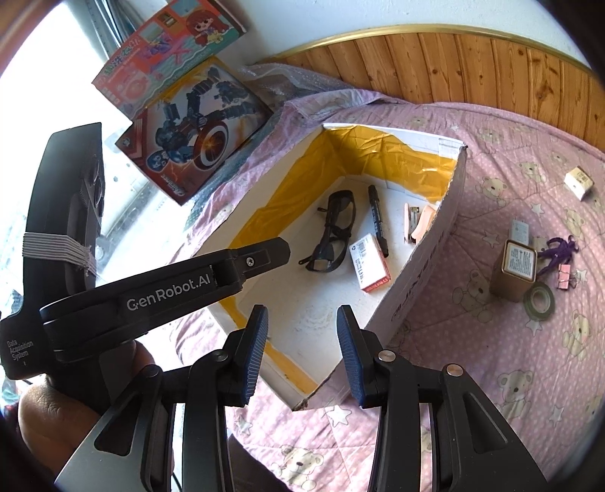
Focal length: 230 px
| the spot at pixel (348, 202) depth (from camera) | 13.7 in. |
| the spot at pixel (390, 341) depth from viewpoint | 9.3 in. |
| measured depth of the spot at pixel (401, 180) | 12.8 in. |
